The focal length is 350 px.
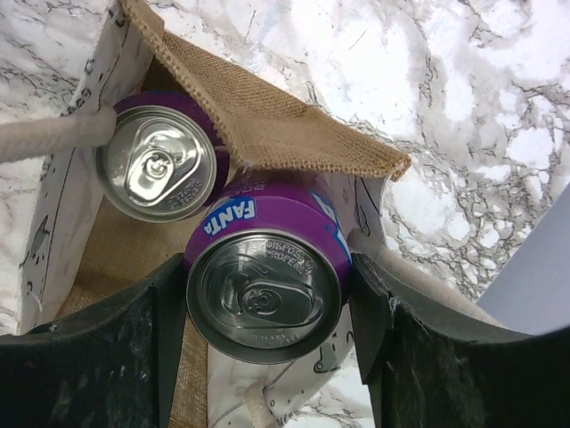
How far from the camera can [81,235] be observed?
0.252 m

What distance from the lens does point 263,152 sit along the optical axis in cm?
12.9

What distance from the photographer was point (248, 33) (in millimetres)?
252

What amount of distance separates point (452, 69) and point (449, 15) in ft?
0.135

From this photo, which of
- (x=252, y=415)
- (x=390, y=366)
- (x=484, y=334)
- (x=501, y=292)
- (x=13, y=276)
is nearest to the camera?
(x=484, y=334)

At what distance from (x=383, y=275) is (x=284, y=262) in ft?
0.106

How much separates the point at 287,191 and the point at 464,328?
2.96 inches

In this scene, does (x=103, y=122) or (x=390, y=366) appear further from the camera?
(x=103, y=122)

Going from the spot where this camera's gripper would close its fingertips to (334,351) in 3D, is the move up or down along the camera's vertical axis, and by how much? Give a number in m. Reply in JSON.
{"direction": "down", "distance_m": 0.052}

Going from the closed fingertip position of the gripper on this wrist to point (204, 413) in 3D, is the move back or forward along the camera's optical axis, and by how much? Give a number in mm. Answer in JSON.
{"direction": "forward", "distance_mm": 67}

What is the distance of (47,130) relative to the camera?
104mm

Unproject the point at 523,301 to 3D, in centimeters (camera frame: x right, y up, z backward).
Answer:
(26.4, -9.6, -38.8)

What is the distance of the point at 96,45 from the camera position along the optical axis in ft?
0.344

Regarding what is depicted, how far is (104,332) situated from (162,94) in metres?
0.115

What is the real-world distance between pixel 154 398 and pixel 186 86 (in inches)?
3.74

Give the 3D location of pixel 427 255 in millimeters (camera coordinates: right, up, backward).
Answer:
(144, -41, -358)

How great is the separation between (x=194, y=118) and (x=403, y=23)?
0.678 feet

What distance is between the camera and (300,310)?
121 mm

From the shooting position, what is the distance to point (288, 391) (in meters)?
0.187

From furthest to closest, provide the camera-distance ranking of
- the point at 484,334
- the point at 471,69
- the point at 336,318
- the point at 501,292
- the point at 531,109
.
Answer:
the point at 501,292 > the point at 531,109 > the point at 471,69 > the point at 336,318 > the point at 484,334

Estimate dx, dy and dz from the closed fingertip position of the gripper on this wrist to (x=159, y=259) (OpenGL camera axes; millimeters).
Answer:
(-101, -19, -148)

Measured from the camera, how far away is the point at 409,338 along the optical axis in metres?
0.077

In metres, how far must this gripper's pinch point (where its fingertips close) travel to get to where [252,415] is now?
0.099

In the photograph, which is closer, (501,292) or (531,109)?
(531,109)

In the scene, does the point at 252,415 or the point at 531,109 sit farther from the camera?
the point at 531,109

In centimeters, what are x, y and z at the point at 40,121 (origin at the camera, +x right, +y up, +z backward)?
(-7.3, 2.8, -10.3)

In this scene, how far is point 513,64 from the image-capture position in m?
0.305
